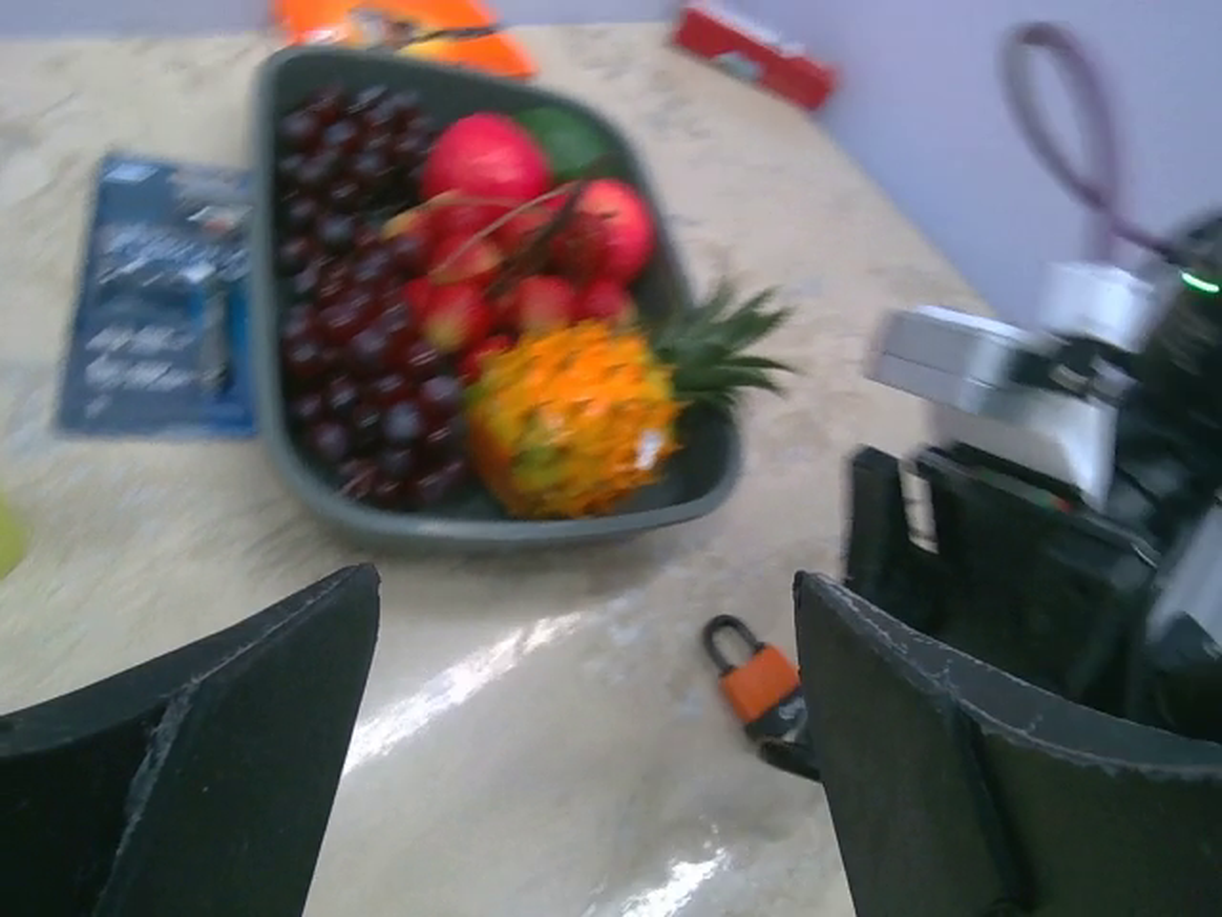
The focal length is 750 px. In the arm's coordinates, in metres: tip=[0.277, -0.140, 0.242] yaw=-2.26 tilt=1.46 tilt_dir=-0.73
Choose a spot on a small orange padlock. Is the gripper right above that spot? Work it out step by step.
Small orange padlock: pixel (758, 679)
Going straight down, the gripper lands at: (417, 804)
Gap right in the picture ~ 0.169 m
Gap up in the picture ~ 0.069 m
Picture right, in the arm's axes = (cos(yaw), sin(yaw)) = (cos(-2.26), sin(-2.26)) = (-0.636, -0.772)
Picture up, in the arm's axes = (-sin(yaw), cos(yaw)) = (0.772, -0.636)
Move = gap right * picture right + gap up * picture up = 0.169 * (-0.636, -0.772) + 0.069 * (0.772, -0.636) = (-0.054, -0.174) m
Goal = tip + move = (0.277, -0.140) + (-0.054, -0.174) = (0.223, -0.314) m
Distance to move = sqrt((-0.054)**2 + (-0.174)**2) = 0.182 m
Lined up (within 0.02 m)? 0.182 >= 0.02, so no
